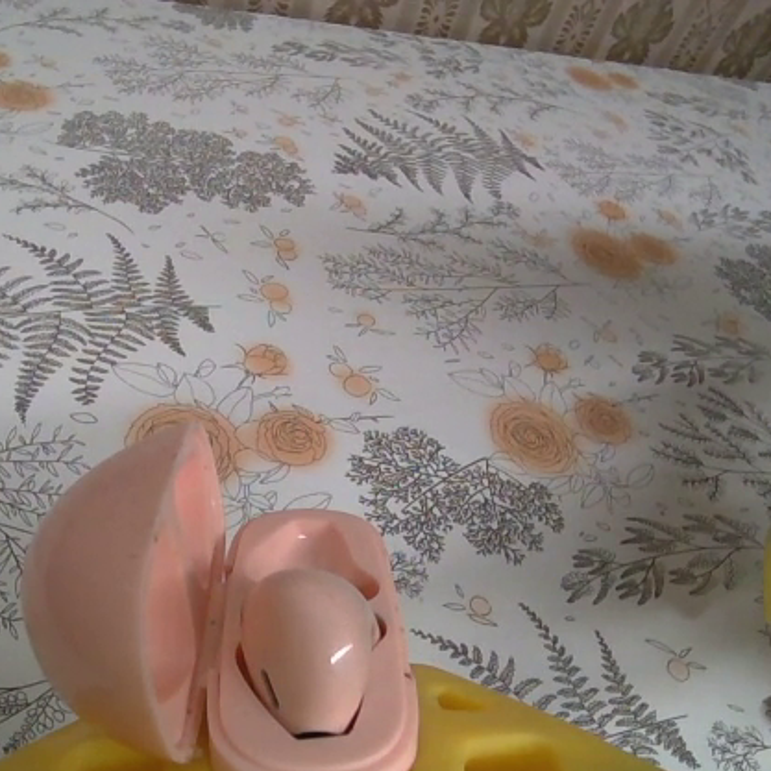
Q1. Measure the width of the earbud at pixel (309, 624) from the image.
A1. 0.5 inches

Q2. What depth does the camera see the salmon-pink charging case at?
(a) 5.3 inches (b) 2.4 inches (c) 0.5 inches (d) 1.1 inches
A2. b

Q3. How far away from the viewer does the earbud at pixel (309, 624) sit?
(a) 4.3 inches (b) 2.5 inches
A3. b

